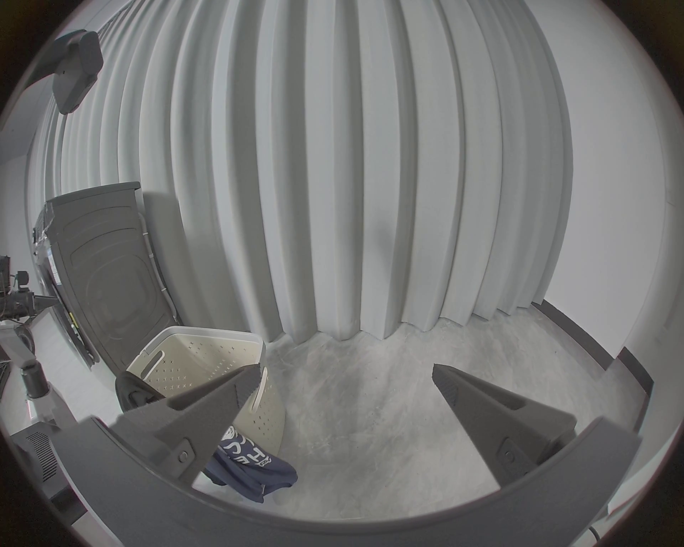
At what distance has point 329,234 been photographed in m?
0.669

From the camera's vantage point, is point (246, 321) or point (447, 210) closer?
point (447, 210)

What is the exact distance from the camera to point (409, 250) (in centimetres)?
78.8

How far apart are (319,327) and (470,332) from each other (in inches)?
31.76

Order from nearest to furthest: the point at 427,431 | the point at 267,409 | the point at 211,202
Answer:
the point at 267,409
the point at 427,431
the point at 211,202

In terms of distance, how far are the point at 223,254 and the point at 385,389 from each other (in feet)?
2.855

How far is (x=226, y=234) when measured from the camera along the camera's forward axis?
2.179 feet

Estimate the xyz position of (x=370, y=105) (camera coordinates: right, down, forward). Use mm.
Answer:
(100, -600, 517)

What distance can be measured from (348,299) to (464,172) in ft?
2.429

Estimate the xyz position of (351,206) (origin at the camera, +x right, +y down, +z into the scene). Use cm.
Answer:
(3.3, -24.2, 64.7)

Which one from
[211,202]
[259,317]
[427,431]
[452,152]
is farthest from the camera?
[259,317]

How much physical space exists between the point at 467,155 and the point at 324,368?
108.4 cm

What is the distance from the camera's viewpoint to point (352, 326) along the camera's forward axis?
2.808ft

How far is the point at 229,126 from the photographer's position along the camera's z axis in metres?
0.464

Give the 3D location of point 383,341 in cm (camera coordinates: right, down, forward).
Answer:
(20.0, 33.1, 86.3)

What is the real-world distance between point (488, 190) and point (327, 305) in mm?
861

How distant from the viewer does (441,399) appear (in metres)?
0.555

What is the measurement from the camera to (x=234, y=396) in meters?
0.076

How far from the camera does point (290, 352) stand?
815mm

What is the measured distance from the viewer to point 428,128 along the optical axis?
56.0cm

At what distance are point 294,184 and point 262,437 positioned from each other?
75.3cm

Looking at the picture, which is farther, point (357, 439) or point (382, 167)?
point (382, 167)
